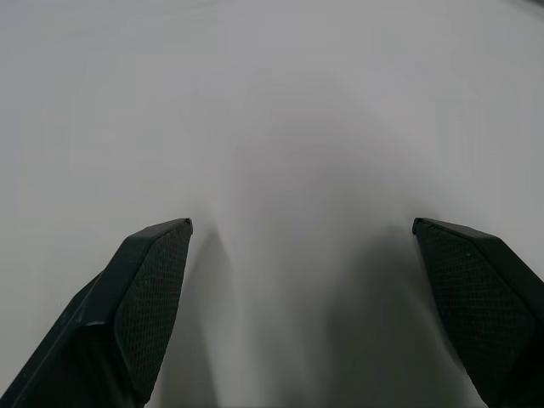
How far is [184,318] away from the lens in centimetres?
9.8

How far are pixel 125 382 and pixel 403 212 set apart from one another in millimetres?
90

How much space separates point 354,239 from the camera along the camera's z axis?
106 mm

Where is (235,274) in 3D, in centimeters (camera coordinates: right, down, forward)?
(-1.1, 2.1, 10.5)

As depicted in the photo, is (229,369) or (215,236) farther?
(215,236)

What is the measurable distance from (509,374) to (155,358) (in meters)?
0.071

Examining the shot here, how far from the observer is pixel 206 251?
4.36 inches

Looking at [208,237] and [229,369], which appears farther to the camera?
[208,237]

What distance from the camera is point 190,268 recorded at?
0.108 m

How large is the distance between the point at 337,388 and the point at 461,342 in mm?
31

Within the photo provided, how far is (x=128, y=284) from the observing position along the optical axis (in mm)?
62

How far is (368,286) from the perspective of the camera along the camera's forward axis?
0.097 m

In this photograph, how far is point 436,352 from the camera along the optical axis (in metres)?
0.085

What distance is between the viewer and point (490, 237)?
0.242 ft

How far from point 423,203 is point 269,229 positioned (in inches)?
2.02

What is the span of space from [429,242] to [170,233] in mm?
68

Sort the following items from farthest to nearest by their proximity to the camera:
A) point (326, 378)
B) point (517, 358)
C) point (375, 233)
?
point (375, 233) > point (326, 378) > point (517, 358)

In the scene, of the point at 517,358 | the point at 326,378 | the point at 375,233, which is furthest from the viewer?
the point at 375,233

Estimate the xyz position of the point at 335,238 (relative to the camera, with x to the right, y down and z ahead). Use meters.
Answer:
(0.020, 0.010, 0.107)

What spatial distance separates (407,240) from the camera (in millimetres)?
103

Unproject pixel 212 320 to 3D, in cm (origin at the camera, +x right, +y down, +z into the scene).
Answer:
(-1.7, 3.3, 9.6)

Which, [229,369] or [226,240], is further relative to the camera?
[226,240]
